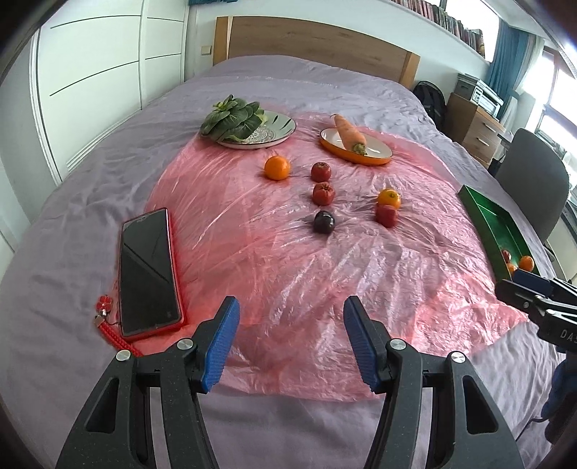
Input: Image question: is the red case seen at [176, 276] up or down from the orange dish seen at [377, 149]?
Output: down
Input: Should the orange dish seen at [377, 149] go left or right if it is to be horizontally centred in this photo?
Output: left
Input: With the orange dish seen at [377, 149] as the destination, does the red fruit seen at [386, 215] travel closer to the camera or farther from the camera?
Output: farther
